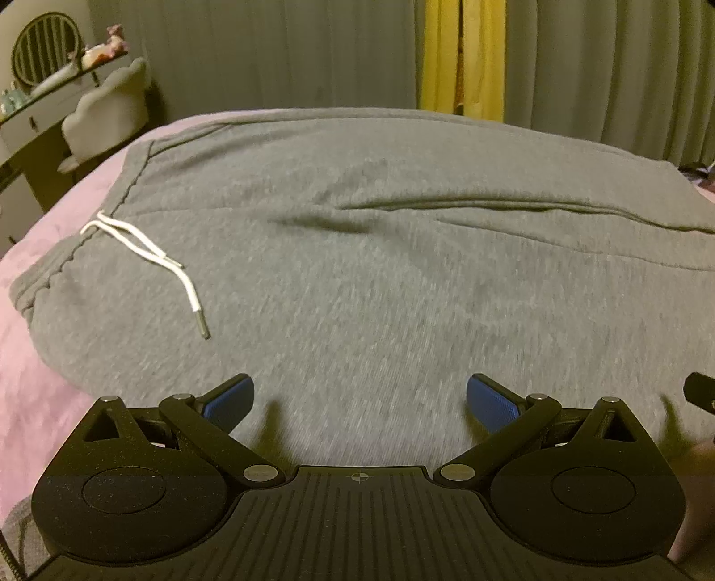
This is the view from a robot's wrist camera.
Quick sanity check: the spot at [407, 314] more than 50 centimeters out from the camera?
no

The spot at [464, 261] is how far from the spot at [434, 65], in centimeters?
93.4 centimeters

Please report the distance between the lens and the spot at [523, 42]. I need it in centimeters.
73.4 centimeters

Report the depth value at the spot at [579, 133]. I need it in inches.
35.6 inches

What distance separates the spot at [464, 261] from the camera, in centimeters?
27.1 centimeters

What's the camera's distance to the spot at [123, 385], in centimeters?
19.8 centimeters

